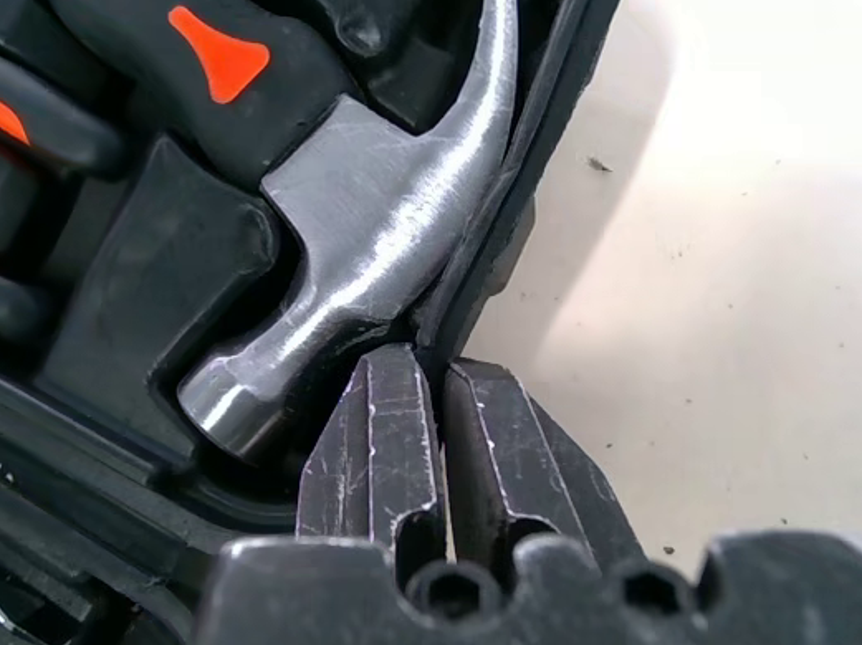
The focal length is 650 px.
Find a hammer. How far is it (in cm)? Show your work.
Position in the image: (378, 199)
Opposite edges: (303, 143), (437, 271)
Apparent span = sqrt((437 - 303)^2 + (271 - 143)^2) = 185 px
True span ≈ 2.7 cm
Distance from the camera = focal length * true span / apparent span = 650 * 2.7 / 185 = 9.5 cm
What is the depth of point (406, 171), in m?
0.09
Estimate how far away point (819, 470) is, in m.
0.12
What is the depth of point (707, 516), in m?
0.12
